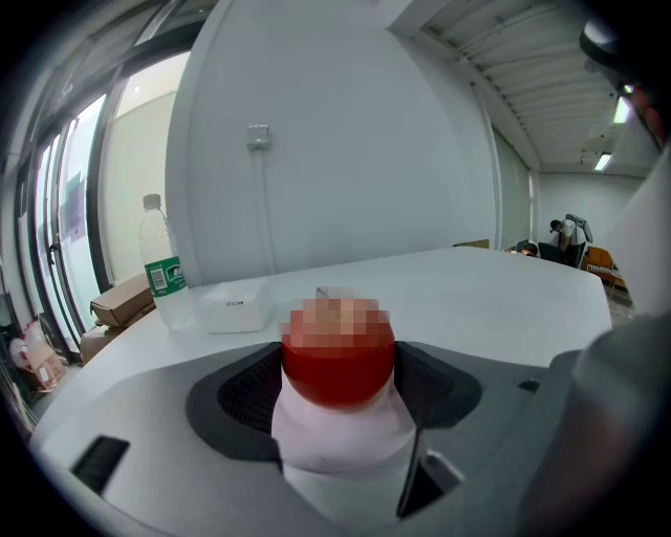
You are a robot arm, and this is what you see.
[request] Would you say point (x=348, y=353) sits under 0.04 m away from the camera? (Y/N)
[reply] N
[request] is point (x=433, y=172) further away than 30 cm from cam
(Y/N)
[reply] Y
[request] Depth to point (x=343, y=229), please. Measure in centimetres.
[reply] Looks like 62.2 cm.
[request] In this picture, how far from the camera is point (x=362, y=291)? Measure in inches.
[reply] The camera is 12.3 in from point (x=362, y=291).
